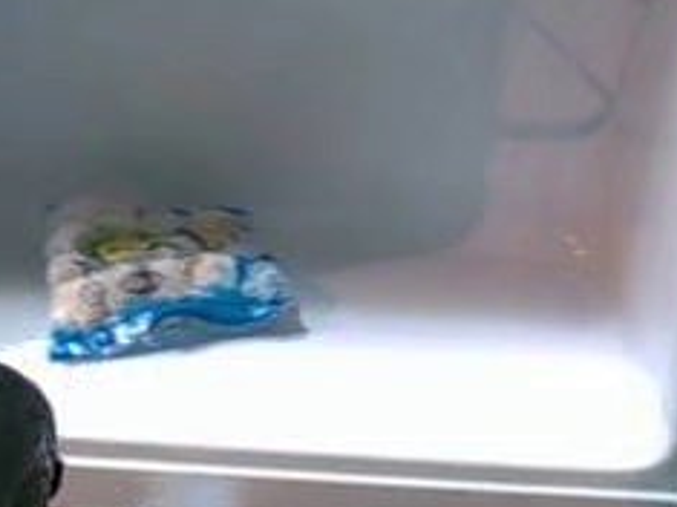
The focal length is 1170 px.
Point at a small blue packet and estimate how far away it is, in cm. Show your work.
Pixel: (165, 275)
Edges: (47, 288), (272, 257)
Size in the image = sqrt((272 - 47)^2 + (288 - 257)^2) = 227 px
Actual size: about 10.0 cm
Depth = focal length * actual size / size in the image = 1170 * 10.0 / 227 = 51.5 cm
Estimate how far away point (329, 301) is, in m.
0.53
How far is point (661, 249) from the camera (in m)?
0.43
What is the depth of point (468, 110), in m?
0.58
